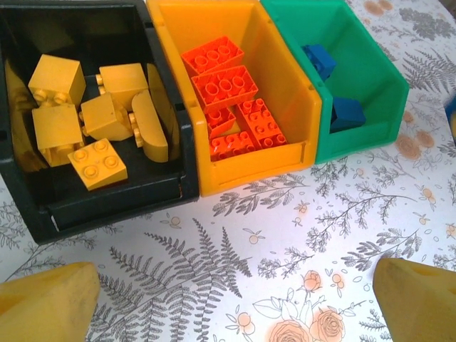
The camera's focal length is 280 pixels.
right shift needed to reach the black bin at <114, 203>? no
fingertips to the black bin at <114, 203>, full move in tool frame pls 8.7 cm left, 3.8 cm down, 10.3 cm forward
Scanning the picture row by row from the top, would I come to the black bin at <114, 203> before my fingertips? yes
